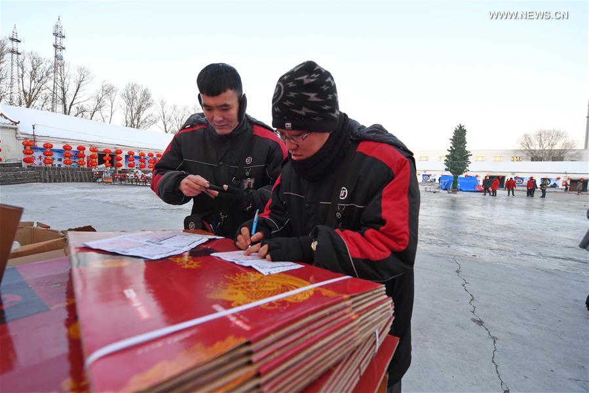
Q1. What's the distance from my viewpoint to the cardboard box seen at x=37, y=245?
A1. Approximately 1.22 metres.

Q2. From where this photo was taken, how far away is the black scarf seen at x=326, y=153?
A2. Approximately 1.17 metres.

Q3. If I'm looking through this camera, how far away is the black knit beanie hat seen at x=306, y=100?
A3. Approximately 1.11 metres.

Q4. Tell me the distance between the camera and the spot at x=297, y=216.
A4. Approximately 1.30 metres.

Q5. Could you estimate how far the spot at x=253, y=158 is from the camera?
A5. Approximately 1.75 metres.

